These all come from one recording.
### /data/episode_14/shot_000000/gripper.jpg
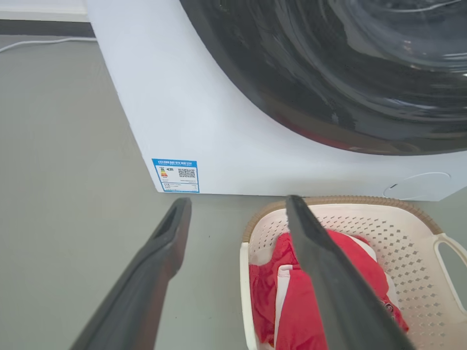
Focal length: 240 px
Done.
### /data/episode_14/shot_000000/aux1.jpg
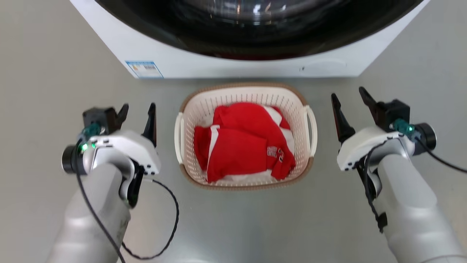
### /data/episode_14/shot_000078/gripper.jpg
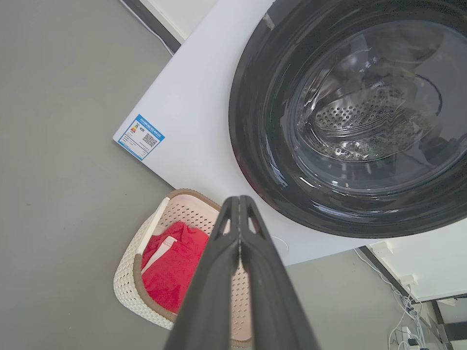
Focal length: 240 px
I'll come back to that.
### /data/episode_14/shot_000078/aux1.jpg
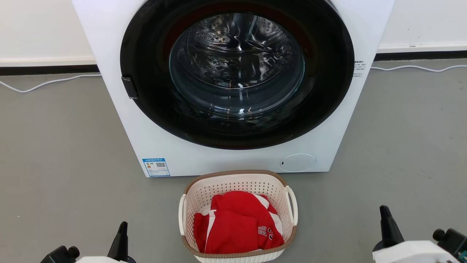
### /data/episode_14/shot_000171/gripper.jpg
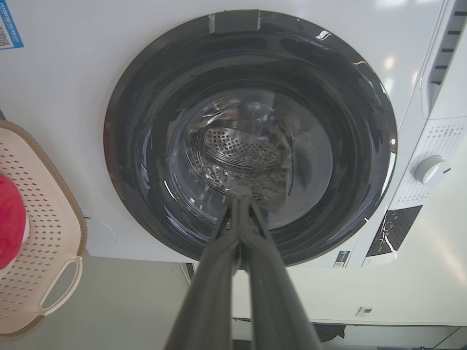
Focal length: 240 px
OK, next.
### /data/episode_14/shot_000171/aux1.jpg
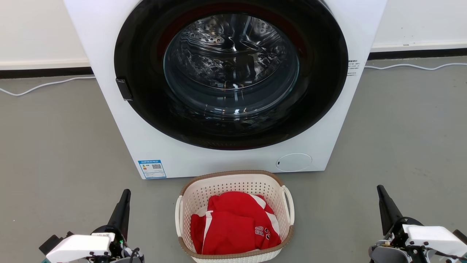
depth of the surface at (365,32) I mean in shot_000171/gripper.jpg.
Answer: about 283 mm
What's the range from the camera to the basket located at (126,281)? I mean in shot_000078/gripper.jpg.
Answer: about 367 mm
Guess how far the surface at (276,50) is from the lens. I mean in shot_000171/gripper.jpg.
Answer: about 294 mm
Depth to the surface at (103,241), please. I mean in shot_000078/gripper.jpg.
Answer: about 464 mm
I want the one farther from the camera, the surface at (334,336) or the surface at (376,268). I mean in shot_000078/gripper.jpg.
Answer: the surface at (376,268)
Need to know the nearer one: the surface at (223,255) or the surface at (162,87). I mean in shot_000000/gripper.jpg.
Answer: the surface at (162,87)
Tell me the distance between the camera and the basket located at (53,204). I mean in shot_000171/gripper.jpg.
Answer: about 441 mm
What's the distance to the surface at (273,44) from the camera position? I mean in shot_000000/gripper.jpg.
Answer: about 176 mm
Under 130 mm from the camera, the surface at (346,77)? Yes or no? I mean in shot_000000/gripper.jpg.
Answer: no
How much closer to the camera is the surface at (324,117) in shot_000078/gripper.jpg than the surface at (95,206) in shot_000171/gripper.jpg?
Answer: 127 mm
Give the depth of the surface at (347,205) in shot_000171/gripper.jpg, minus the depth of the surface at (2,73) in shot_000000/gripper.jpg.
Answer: -188 mm
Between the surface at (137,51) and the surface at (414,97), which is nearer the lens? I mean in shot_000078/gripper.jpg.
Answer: the surface at (414,97)
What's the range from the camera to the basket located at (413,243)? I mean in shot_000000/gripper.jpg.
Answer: about 350 mm
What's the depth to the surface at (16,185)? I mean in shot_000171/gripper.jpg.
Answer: about 405 mm
